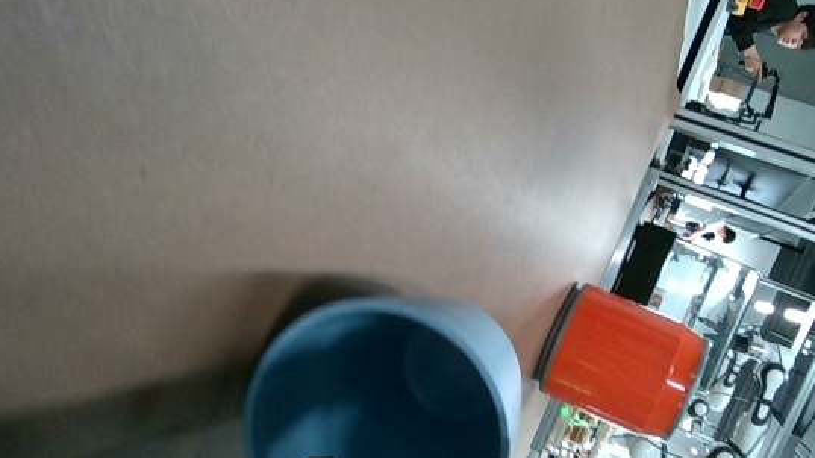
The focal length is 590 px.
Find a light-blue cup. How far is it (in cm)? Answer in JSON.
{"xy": [396, 387], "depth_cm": 22.4}
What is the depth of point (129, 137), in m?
0.102
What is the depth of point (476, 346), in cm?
15.7
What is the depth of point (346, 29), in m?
0.146
